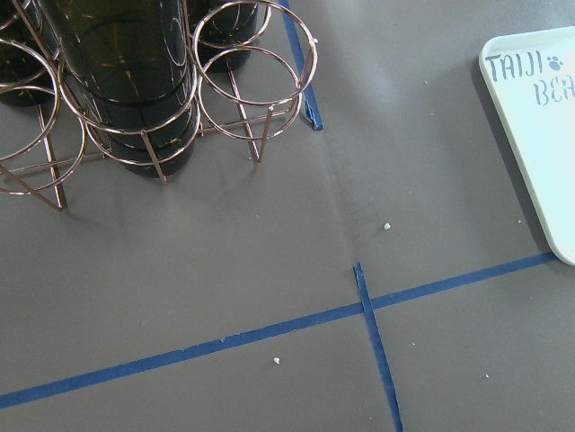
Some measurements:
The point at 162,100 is 0.119 m above the table.
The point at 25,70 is 0.052 m above the table.
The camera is 0.372 m above the table.
